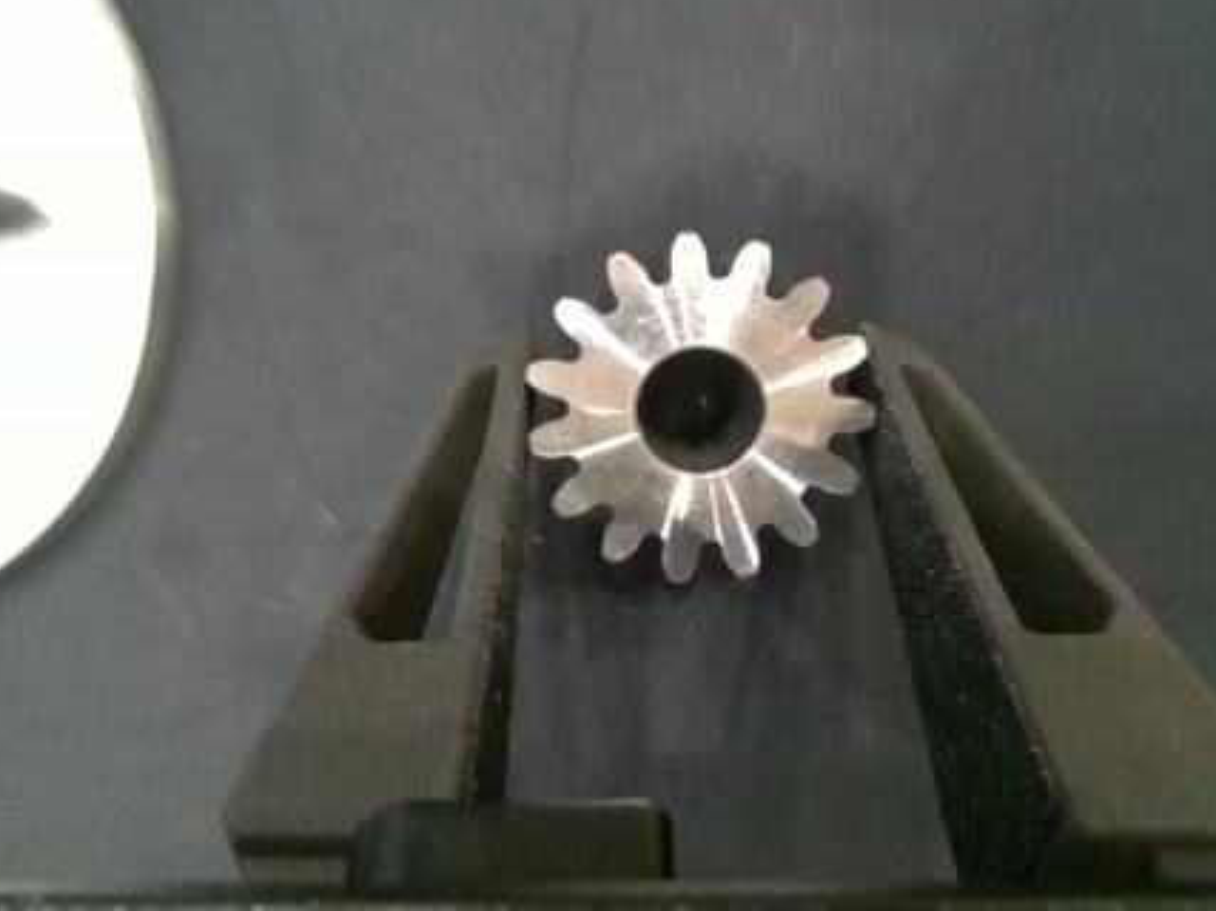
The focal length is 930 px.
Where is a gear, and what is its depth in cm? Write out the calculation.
Position in the image: (696, 428)
Opposite edges: (679, 238), (715, 543)
Apparent span = √((715 − 679)² + (543 − 238)²) = 307 px
Actual span ≈ 3.8 cm
Distance from the camera = focal length × actual span ÷ apparent span = 930 × 3.8 ÷ 307 = 11.5 cm
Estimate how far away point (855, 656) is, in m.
0.146
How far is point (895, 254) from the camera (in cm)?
13.8
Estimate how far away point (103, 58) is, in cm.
14.0
